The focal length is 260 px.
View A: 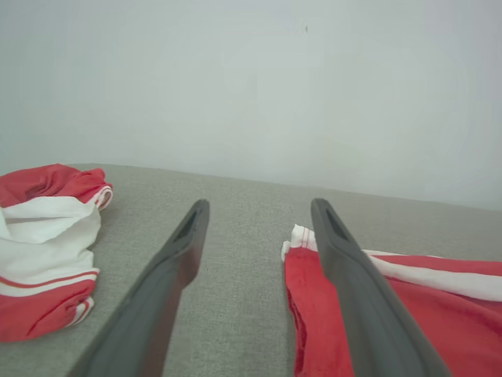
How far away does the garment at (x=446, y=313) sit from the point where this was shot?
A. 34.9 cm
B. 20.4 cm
B
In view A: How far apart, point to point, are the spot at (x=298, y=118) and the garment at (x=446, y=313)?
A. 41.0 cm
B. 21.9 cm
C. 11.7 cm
A
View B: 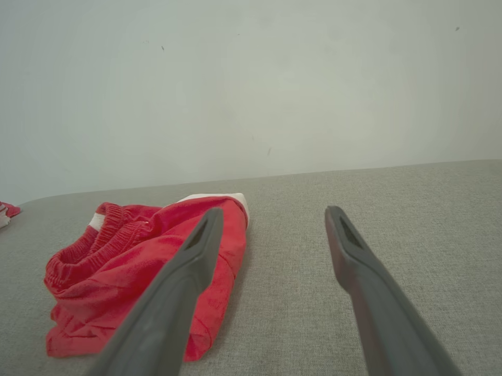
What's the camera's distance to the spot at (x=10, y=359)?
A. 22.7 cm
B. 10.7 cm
A
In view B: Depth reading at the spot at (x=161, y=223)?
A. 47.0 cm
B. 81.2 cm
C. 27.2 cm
C
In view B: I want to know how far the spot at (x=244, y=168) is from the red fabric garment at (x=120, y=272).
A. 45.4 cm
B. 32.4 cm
A
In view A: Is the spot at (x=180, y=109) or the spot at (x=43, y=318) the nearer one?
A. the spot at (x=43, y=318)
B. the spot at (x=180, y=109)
A
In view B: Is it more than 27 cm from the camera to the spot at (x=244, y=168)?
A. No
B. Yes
B
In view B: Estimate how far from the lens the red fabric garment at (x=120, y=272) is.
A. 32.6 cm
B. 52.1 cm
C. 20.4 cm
C
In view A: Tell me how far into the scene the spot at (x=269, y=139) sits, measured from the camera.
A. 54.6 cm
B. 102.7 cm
A
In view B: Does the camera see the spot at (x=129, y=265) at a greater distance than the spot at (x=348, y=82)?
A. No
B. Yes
A
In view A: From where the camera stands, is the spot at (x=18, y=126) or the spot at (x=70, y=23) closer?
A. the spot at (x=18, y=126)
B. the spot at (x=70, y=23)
B
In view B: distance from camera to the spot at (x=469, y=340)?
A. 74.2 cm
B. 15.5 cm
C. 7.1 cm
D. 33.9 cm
B
